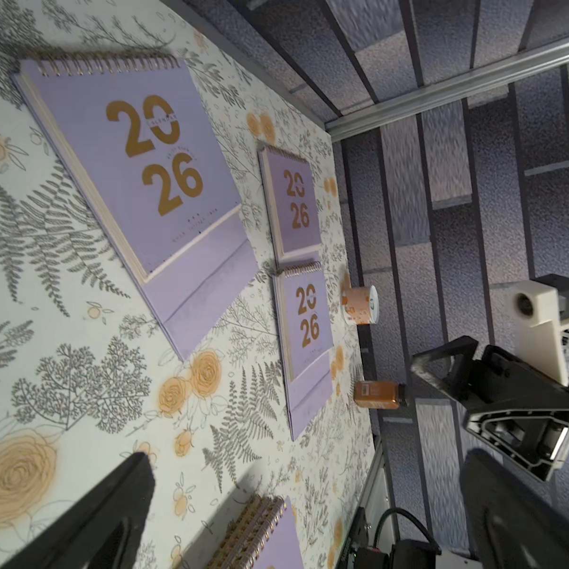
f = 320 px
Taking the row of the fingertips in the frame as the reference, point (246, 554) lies below it.
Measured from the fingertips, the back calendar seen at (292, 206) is 40.6 cm away.
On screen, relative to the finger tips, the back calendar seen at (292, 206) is higher.
